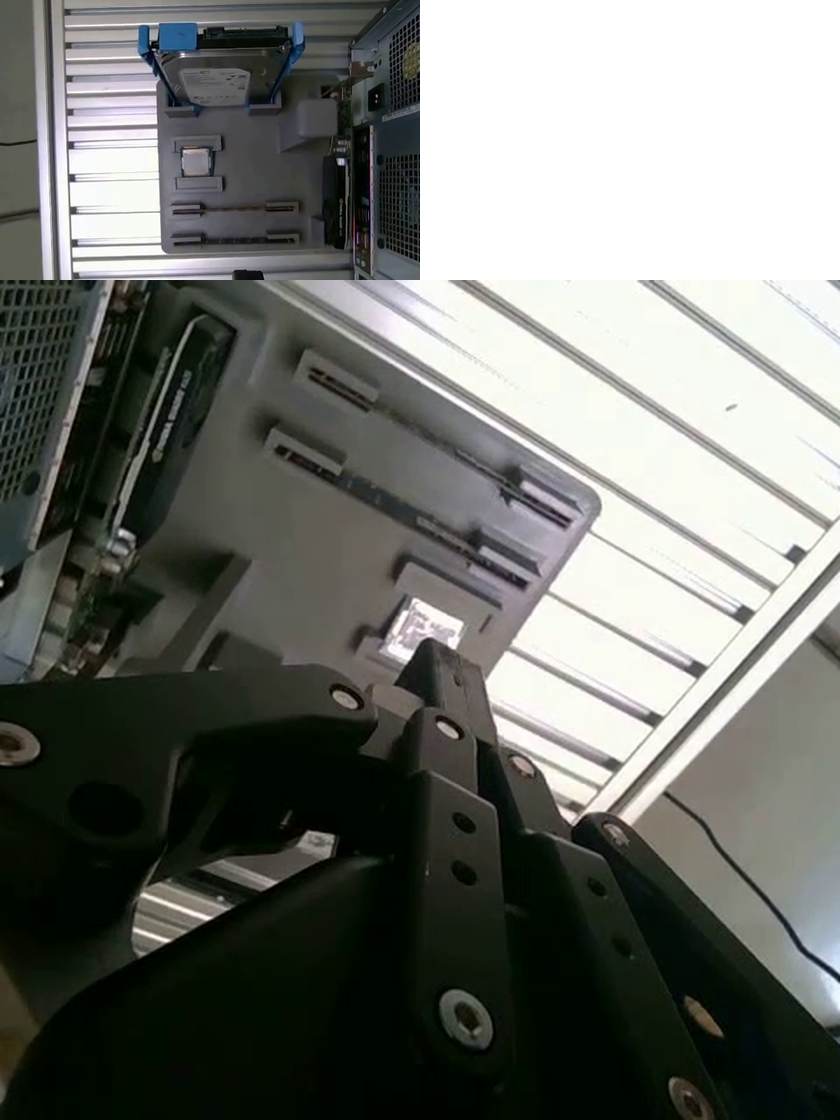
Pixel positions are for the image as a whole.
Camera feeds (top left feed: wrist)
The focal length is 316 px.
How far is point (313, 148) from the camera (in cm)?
37.0
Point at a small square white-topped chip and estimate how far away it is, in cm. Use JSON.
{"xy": [195, 160], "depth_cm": 36.1}
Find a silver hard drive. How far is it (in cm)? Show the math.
Position in the image: (213, 77)
Edge pixels: (151, 65), (290, 65)
Span in the image = 290 − 151 = 139 px
Actual span ≈ 10.9 cm
Distance = focal length × actual span / span in the image = 316 × 10.9 / 139 = 24.8 cm
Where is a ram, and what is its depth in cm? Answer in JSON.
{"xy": [233, 207], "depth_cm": 36.9}
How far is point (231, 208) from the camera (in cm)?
36.9
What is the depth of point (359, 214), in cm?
35.1
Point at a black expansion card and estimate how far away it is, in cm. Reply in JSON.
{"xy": [334, 198], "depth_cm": 30.4}
